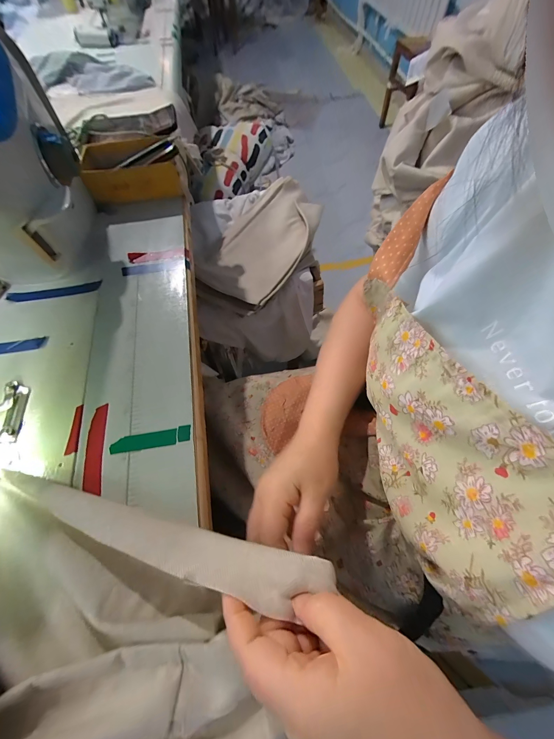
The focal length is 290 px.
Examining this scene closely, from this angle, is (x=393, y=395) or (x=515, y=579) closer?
(x=515, y=579)

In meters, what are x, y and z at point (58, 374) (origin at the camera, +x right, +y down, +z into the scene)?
(-0.256, 0.006, 0.337)

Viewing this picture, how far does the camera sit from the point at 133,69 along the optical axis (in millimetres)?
757

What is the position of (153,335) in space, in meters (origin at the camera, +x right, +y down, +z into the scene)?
(-0.186, -0.051, 0.433)

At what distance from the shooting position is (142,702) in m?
0.180

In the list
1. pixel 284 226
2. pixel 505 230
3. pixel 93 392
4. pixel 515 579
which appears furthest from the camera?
pixel 284 226

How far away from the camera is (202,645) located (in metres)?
0.192

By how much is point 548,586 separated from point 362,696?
10.2 centimetres

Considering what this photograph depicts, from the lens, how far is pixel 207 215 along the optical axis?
2.469ft

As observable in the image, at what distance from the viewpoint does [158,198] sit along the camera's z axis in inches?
18.66

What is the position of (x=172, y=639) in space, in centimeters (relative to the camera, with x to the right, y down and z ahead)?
(-7.2, 18.6, 19.7)

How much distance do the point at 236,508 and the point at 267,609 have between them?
22.6 cm

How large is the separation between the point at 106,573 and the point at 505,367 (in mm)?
329

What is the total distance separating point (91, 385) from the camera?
330 mm

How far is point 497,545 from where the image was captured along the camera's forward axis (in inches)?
6.20

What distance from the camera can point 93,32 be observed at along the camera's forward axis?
2.788ft

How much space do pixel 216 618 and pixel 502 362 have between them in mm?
266

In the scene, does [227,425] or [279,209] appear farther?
[279,209]

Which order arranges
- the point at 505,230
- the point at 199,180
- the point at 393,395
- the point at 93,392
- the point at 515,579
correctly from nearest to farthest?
the point at 515,579 → the point at 505,230 → the point at 393,395 → the point at 93,392 → the point at 199,180

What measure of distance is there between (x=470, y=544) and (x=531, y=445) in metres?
0.070

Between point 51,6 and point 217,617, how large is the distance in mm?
1858

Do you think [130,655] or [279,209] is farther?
[279,209]

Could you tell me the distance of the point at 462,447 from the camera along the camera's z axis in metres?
0.190
